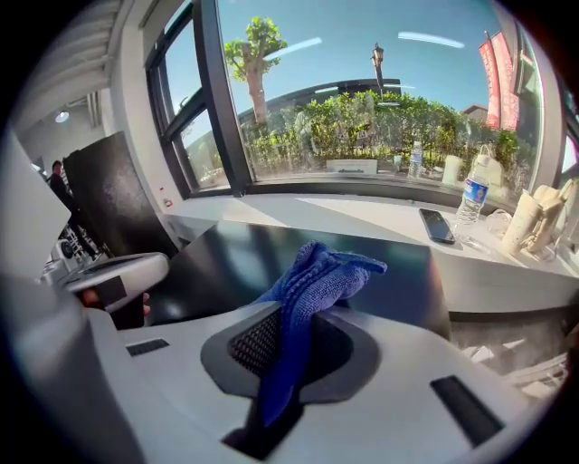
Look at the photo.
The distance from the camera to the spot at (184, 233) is 40.2 inches.
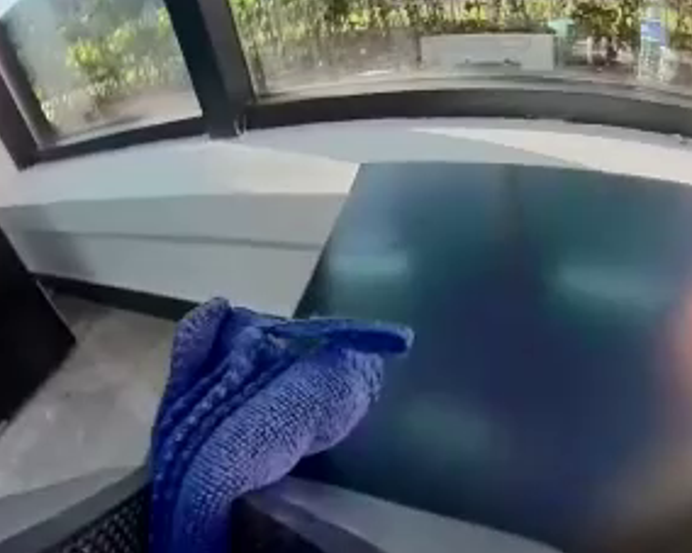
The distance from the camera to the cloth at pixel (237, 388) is 3.7 inches.
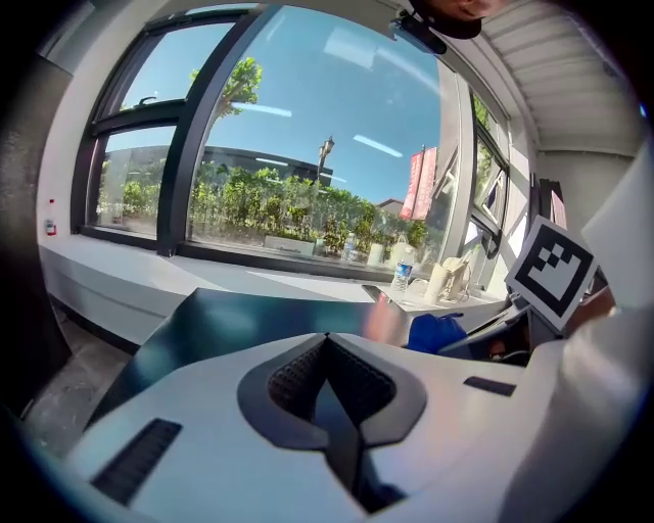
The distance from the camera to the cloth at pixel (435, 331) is 6.7 inches.
